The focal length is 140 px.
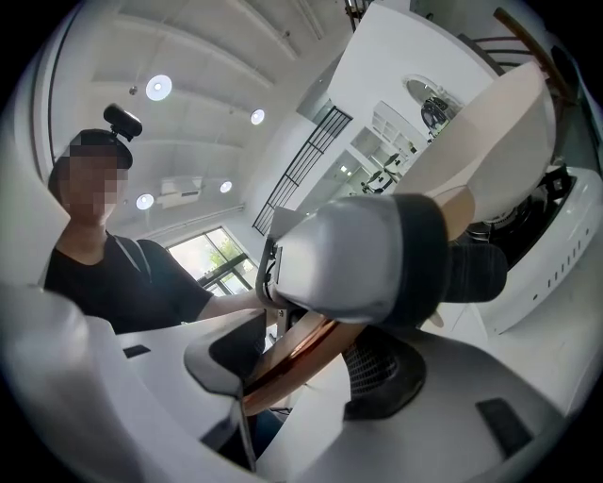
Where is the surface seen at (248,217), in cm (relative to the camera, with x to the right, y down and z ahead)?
(-277.7, -129.8, 695.4)

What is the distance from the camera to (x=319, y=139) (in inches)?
172.08

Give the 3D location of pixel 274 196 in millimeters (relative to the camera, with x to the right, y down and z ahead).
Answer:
(-1203, -1981, 5890)

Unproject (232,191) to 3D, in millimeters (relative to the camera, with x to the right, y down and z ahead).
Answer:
(-3496, -2575, 6436)

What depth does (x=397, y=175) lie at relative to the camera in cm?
312.0

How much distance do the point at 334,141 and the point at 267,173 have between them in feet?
9.89

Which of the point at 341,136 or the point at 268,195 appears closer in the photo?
the point at 341,136

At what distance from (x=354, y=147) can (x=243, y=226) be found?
18.619 ft

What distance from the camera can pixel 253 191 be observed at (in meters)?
6.25

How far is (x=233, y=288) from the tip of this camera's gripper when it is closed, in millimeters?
6077

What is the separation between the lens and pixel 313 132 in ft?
14.13

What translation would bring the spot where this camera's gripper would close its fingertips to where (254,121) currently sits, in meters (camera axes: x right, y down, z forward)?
(-1.538, -3.984, 3.551)

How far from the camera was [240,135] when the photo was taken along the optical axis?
4.76 meters

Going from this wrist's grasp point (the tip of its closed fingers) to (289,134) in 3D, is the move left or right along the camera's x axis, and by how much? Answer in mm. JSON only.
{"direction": "left", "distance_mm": 488}

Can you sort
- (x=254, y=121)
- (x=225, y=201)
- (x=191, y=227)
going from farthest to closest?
(x=225, y=201)
(x=191, y=227)
(x=254, y=121)

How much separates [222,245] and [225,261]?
0.78 m

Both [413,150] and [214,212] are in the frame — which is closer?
[413,150]

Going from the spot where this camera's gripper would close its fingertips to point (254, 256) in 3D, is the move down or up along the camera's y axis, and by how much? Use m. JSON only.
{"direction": "down", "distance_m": 0.529}

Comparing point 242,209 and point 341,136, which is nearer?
point 341,136

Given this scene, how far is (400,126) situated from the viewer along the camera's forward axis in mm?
1820

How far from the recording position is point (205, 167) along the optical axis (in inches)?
181.08

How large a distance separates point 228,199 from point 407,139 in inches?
280.99

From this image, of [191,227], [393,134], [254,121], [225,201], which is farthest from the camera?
[225,201]

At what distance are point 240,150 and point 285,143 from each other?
213.0 centimetres

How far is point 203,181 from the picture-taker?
476.9 cm

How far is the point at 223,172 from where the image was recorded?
18.109 feet

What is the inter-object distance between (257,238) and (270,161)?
348.2cm
